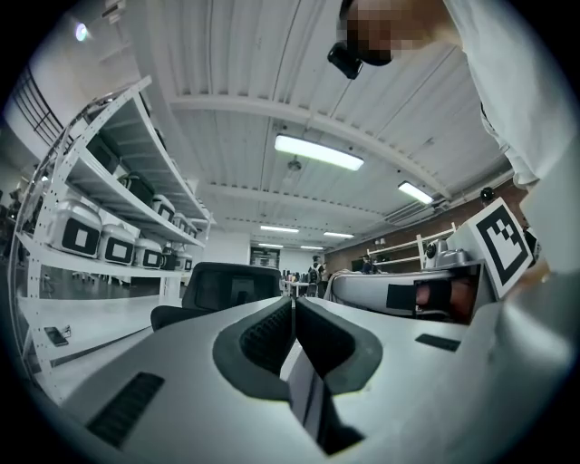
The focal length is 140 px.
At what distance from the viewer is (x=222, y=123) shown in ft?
4.741

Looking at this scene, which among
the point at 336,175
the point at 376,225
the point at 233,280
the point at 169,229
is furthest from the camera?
the point at 376,225

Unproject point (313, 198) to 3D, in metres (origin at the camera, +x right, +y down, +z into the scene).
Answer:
(0.534, -0.783, 3.290)

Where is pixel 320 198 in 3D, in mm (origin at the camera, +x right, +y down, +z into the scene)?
(707, -778, 3253)

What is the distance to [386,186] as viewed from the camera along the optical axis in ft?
8.305

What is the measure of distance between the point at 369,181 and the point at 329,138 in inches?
53.25

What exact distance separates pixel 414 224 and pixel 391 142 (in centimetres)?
333.5

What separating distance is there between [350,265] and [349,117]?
4192 mm

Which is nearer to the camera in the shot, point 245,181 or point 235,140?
point 235,140

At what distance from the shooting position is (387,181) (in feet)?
7.850

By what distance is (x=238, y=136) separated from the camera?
65.97 inches

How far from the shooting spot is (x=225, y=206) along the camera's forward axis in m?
3.560

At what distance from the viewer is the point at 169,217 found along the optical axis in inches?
42.48

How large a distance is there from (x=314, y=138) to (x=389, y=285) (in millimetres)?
2134

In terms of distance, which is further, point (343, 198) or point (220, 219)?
point (220, 219)

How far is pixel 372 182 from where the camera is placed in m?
2.496

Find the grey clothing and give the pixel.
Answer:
(304, 390)

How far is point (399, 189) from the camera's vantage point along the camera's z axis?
2.583m
